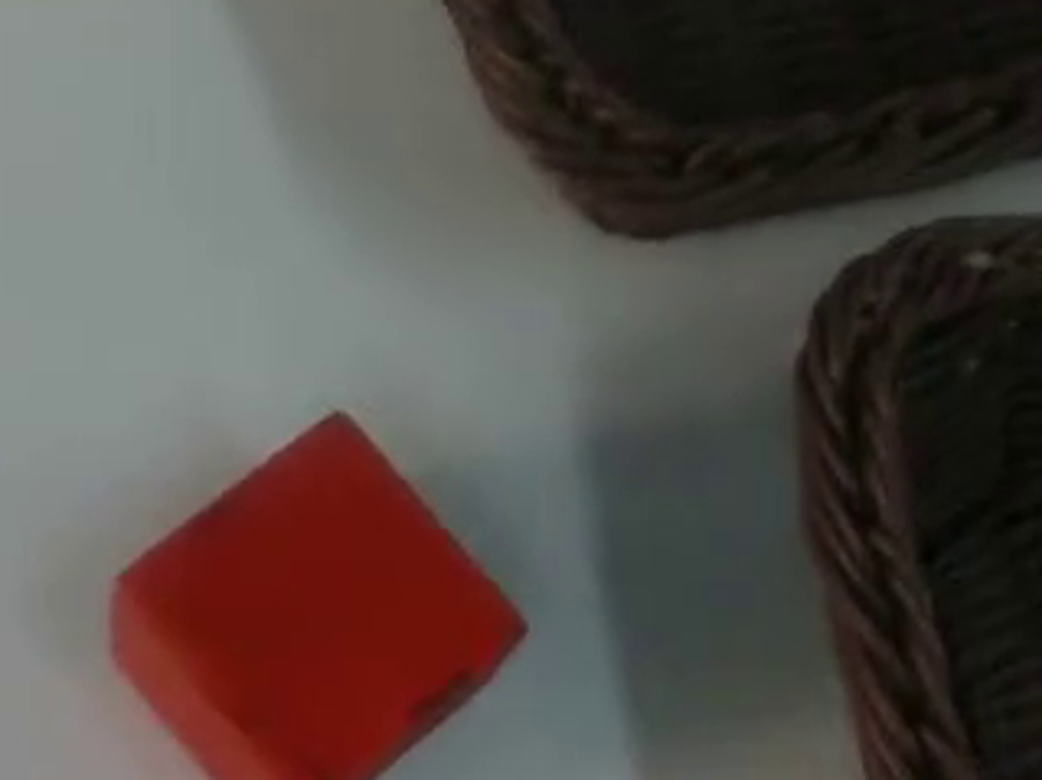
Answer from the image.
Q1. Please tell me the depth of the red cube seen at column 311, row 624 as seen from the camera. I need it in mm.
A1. 320 mm

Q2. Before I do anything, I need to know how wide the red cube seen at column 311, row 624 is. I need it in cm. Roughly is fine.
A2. 6 cm

